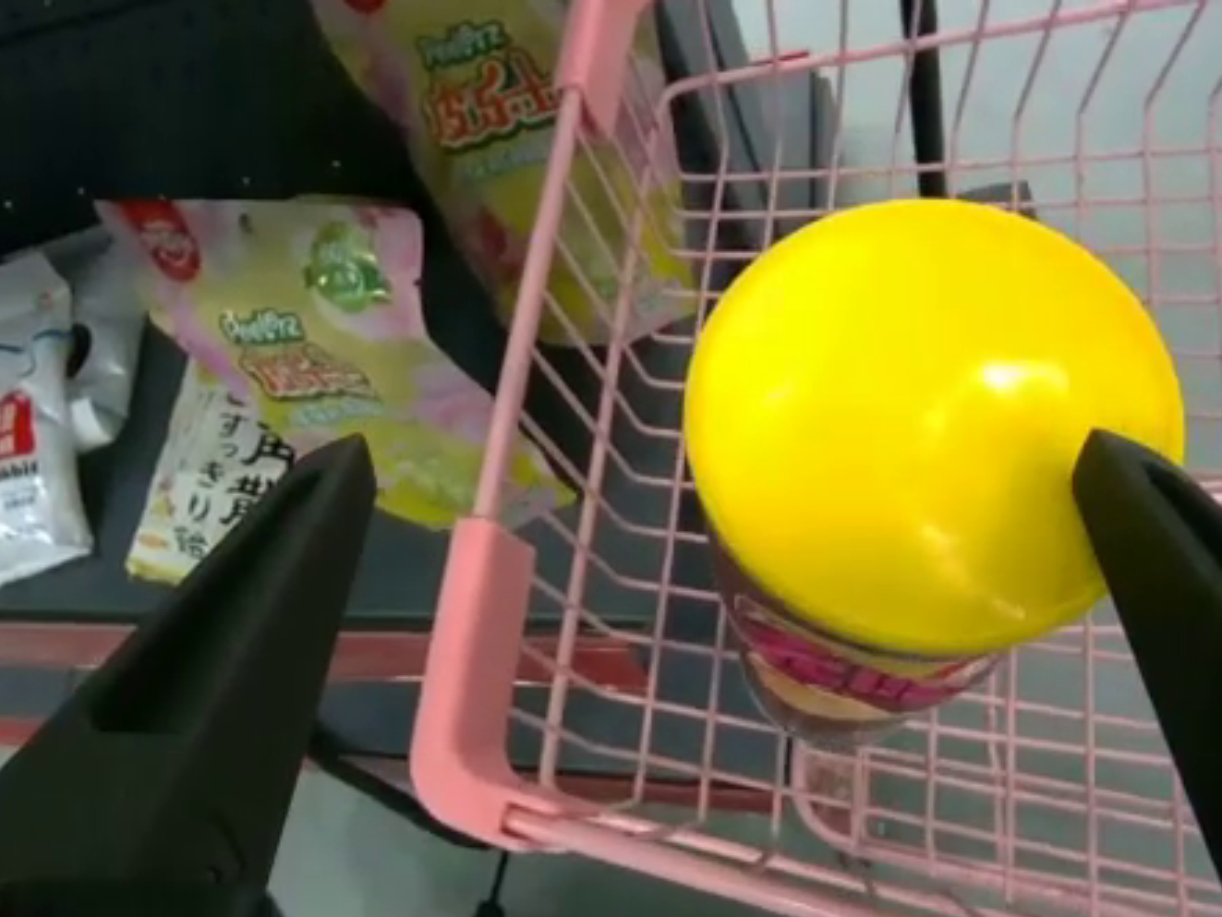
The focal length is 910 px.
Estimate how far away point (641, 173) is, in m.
0.362
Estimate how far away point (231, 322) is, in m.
0.386
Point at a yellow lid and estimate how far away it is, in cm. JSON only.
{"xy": [924, 344], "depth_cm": 11.8}
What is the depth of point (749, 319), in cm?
12.8
